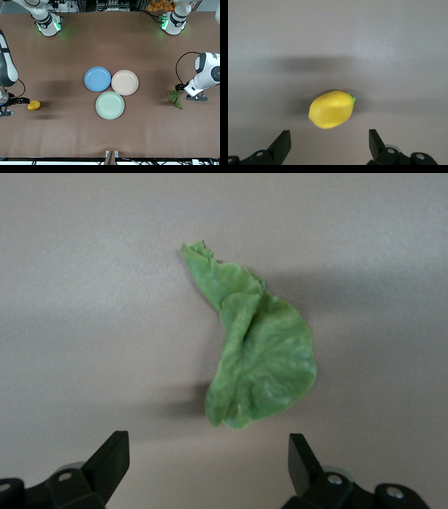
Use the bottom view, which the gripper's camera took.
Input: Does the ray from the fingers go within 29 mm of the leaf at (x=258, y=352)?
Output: no
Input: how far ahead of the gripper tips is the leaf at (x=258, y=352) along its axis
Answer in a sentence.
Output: In the pointing direction, the distance still to close between the jaws and the leaf at (x=258, y=352) is 0.049 m.
